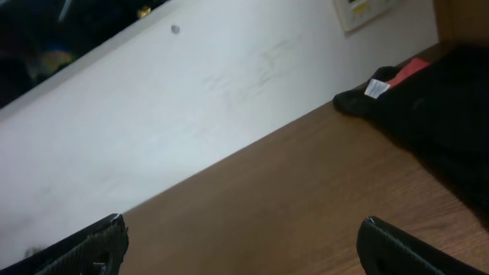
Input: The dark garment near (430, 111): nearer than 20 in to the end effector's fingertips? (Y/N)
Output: Y
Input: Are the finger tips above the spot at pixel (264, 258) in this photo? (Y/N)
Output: Y
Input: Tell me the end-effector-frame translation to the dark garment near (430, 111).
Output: 11.1 in right, 1.9 in down and 11.1 in forward
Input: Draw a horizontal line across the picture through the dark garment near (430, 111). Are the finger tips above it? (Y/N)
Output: N
